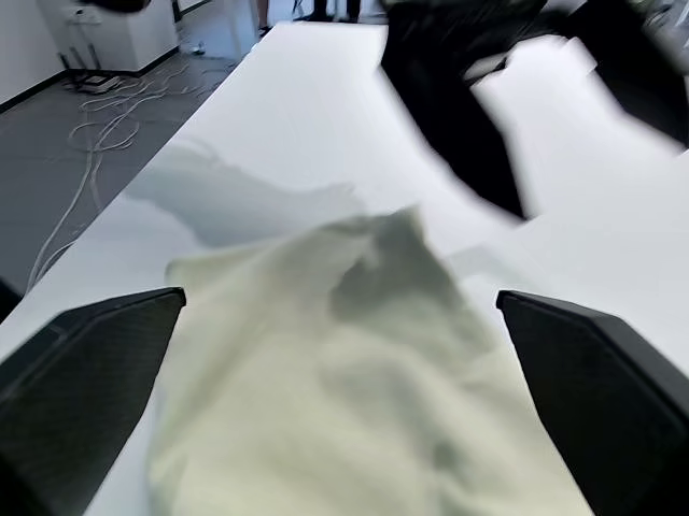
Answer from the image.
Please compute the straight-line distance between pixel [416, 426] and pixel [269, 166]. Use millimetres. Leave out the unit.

230

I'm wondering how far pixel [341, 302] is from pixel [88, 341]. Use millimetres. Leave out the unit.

127

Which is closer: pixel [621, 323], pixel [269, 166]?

pixel [621, 323]

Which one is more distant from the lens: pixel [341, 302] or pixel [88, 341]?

pixel [341, 302]

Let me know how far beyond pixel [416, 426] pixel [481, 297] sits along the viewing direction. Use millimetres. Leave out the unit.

44

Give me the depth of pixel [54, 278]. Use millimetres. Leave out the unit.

196

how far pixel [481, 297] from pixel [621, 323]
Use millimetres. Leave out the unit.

120

